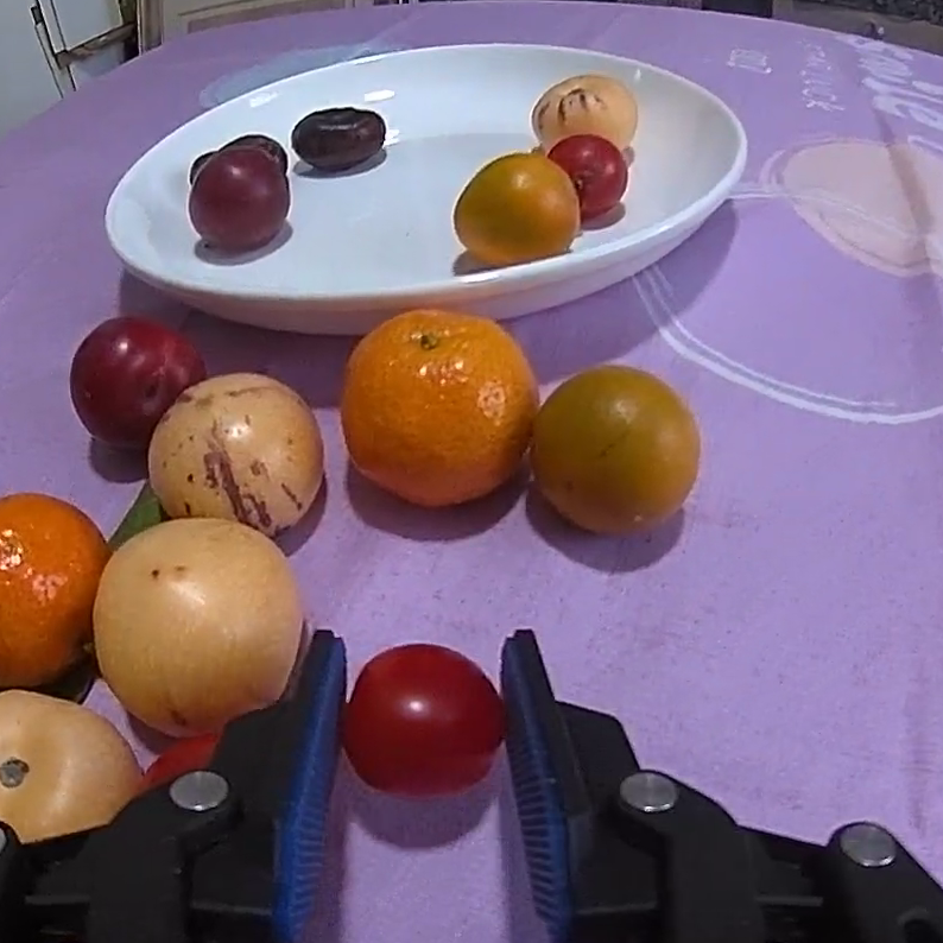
(1) If someone behind the camera can't find the smaller red tomato seen at <423, 717>, should I say check to the left or right of the dark red plum?
A. left
B. right
Solution: B. right
(2) Would the NumPy slice img[:, :img.shape[1] // 2] include the dark red plum?
A. no
B. yes
Solution: B. yes
(3) If a cord tied at the lens exactly reached the dark red plum, would it be too short for the smaller red tomato seen at <423, 717>?
A. no
B. yes
Solution: A. no
(4) Suppose the smaller red tomato seen at <423, 717> stays put and the greenish-brown fruit seen at <616, 448> is blown away from it. Would the greenish-brown fruit seen at <616, 448> drift to the right in the photo?
A. no
B. yes
Solution: B. yes
(5) If a lamp at the camera lit two equally pale objects, which would get more light, the smaller red tomato seen at <423, 717> or the dark red plum?
A. the smaller red tomato
B. the dark red plum
Solution: A. the smaller red tomato
